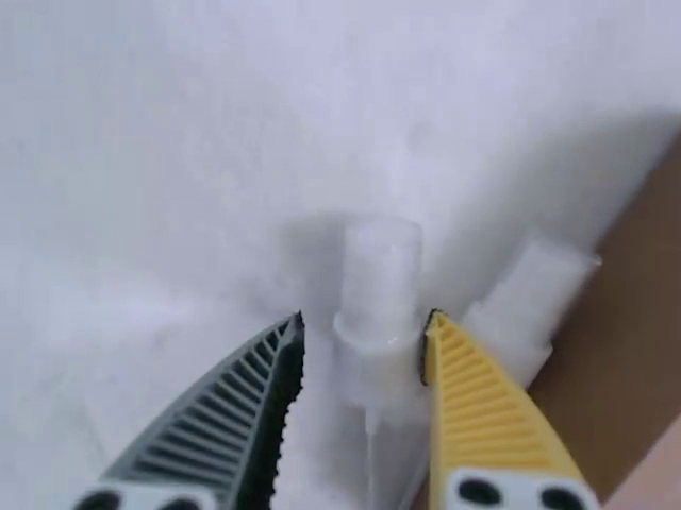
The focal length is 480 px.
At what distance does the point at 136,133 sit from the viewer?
117mm

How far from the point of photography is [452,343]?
11.3 centimetres

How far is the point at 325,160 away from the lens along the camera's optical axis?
0.403 ft

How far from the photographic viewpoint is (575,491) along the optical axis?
2.89 inches

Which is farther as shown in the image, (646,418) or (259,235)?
(259,235)

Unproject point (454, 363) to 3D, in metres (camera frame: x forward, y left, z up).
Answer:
(0.107, -0.025, -0.024)

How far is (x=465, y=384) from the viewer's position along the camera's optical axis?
0.331 feet

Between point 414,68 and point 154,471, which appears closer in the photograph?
point 154,471

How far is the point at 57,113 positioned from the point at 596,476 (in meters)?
0.14

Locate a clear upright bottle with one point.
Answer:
(372, 420)

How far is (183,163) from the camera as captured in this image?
12.0cm

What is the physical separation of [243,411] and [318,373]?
43 mm

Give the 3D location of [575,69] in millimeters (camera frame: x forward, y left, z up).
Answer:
(124, -60, 48)

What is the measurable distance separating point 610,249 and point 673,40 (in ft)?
0.18

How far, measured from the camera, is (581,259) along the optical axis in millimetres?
123

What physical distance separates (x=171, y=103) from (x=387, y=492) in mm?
129

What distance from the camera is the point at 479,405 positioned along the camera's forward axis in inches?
3.75

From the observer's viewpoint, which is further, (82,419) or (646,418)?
(82,419)
